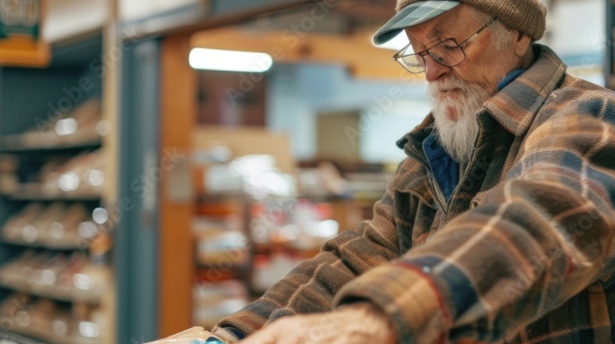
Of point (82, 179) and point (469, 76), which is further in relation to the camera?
point (82, 179)

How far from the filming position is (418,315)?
1.09 metres

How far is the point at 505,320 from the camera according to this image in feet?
3.83

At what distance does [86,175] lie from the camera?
7288mm

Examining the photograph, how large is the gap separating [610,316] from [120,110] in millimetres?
5563

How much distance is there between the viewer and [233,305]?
6932 millimetres

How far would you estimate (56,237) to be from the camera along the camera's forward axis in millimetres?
7857

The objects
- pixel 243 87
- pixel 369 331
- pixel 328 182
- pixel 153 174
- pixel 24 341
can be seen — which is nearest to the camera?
pixel 369 331

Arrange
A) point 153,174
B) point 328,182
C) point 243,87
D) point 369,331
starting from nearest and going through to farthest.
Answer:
point 369,331, point 153,174, point 328,182, point 243,87

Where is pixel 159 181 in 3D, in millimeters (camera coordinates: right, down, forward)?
(-1065, 68, 6456)

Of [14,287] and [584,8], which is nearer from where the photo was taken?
[584,8]

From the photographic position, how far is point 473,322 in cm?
113

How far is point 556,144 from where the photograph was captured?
55.4 inches

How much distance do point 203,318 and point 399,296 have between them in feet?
19.6

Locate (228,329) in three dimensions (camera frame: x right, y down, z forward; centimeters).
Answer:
(-16, 31, 176)

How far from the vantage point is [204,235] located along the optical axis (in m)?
6.73

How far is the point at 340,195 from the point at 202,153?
129cm

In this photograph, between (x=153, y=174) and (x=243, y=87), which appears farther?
(x=243, y=87)

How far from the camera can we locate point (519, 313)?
1183 mm

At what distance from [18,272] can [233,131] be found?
8.18 feet

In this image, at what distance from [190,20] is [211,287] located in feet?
6.97

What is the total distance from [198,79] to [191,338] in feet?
37.3

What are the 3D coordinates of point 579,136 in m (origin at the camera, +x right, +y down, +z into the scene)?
(0.43, -0.06, 1.41)
